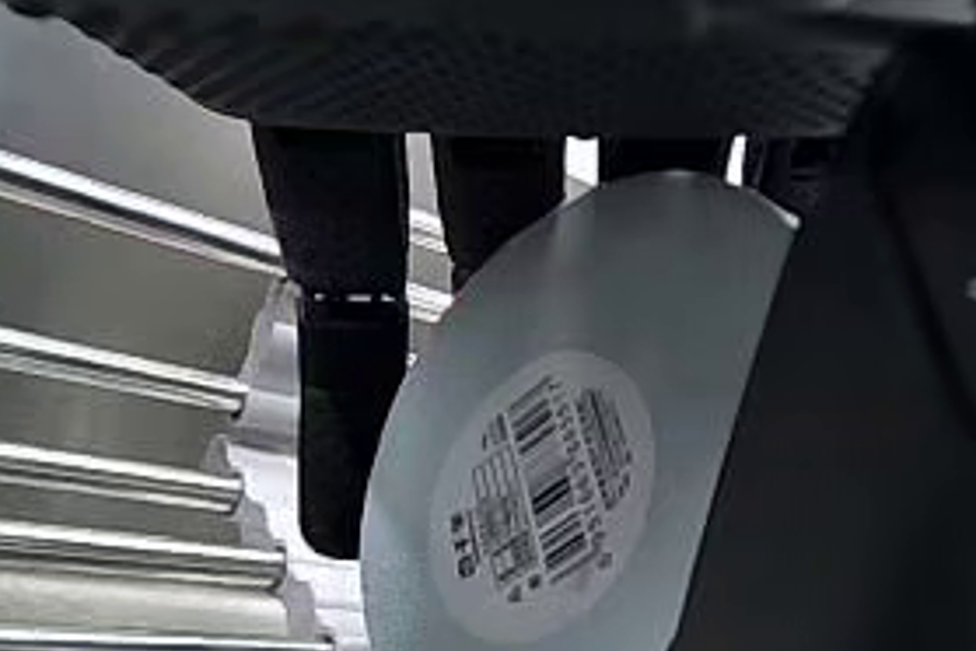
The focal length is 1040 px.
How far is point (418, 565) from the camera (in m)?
0.119
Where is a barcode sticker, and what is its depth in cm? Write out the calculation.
Location: (550, 474)
Endpoints: (487, 638), (599, 359)
Size in pixels = sqrt((599 - 487)**2 + (638 - 359)**2) = 301 px
Actual size ~ 3.1 cm
Distance = focal length * actual size / size in pixels = 1040 * 3.1 / 301 = 10.7 cm
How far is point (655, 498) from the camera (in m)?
0.097
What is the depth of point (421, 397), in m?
0.124
